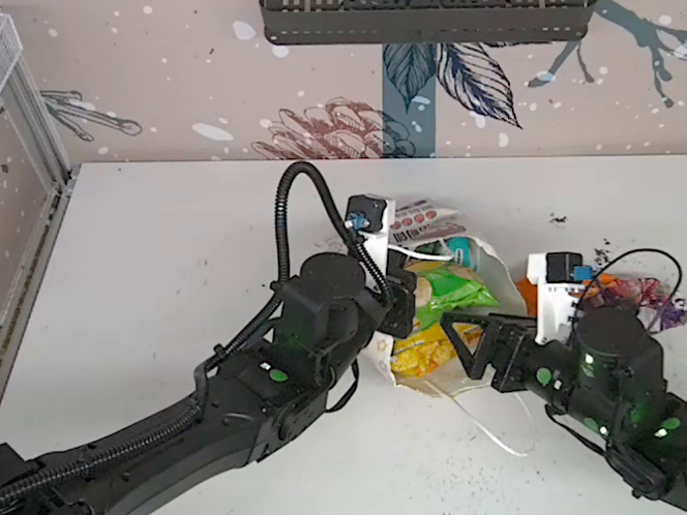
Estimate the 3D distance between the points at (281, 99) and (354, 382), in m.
0.585
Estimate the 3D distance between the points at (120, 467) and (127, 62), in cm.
77.6
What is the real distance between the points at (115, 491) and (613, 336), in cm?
40.7
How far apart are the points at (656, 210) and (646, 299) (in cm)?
25.8
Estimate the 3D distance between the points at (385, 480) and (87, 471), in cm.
49.2
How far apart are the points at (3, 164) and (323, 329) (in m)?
0.740
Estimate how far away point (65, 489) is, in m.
0.462
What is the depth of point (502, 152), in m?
1.253
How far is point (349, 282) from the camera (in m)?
0.631
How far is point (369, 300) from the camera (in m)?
0.628
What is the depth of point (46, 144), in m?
1.201
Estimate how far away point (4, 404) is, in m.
0.970
